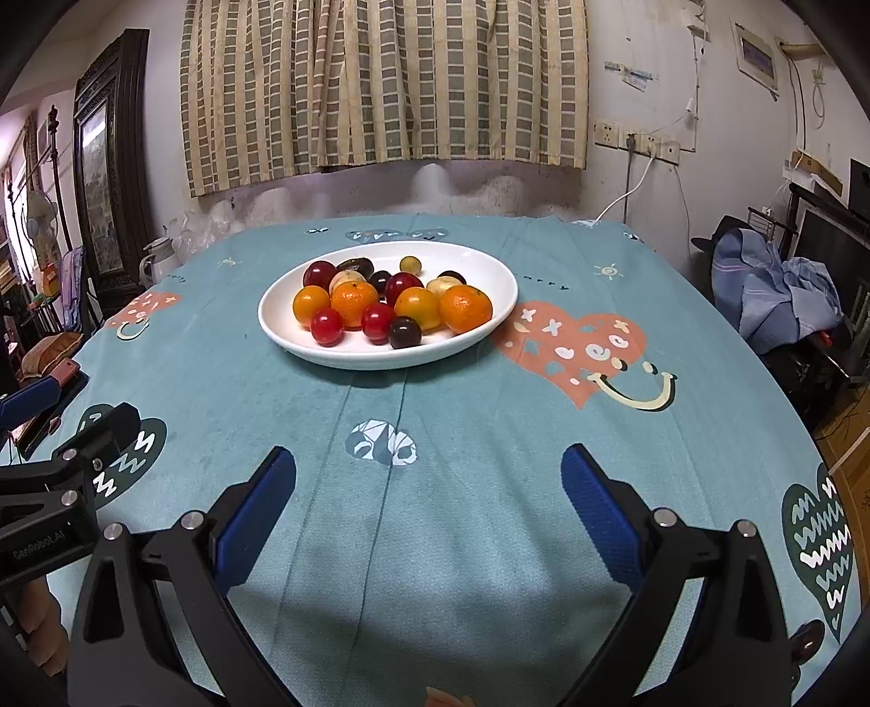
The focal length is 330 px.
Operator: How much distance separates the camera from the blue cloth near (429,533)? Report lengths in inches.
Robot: 6.1 in
